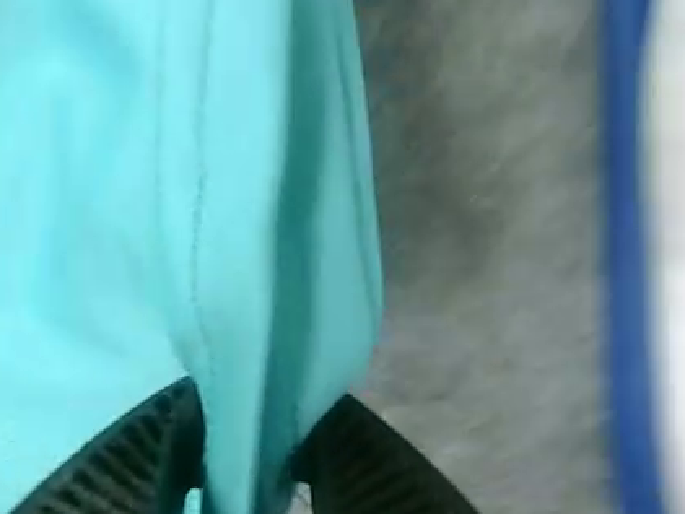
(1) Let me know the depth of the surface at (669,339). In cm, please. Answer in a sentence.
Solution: The distance between the lens and the surface at (669,339) is 15.2 cm.
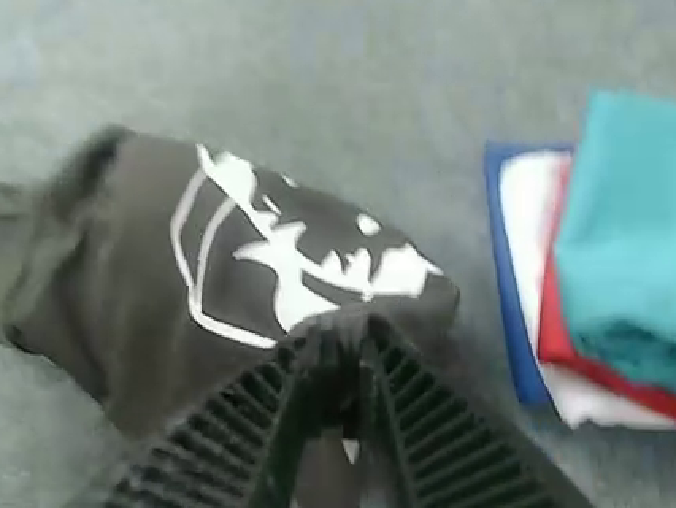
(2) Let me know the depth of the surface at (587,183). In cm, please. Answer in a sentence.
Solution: The distance between the lens and the surface at (587,183) is 31.1 cm.
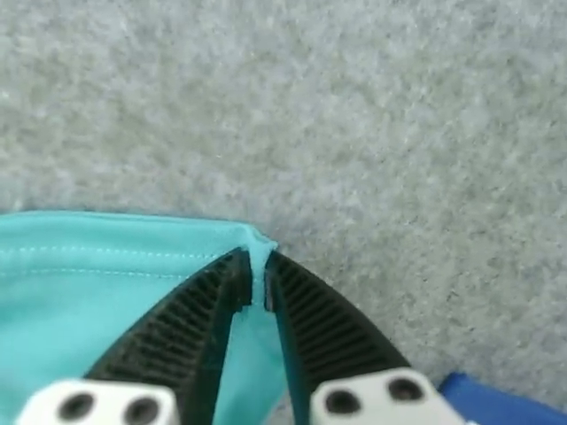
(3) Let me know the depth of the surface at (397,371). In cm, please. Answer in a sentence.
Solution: The distance between the lens and the surface at (397,371) is 8.1 cm.
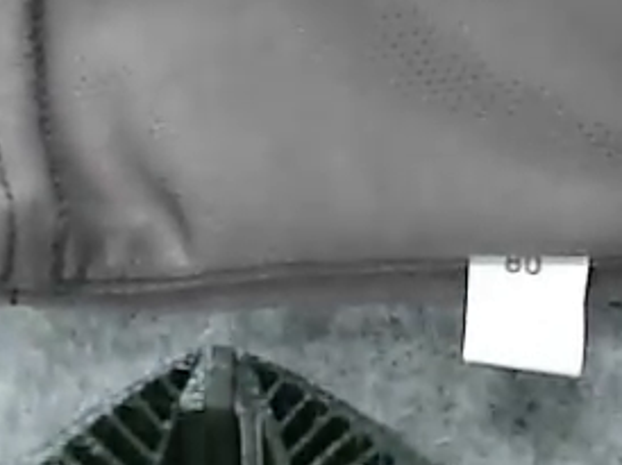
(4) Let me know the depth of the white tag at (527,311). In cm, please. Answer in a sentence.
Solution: The distance between the lens and the white tag at (527,311) is 12.8 cm.
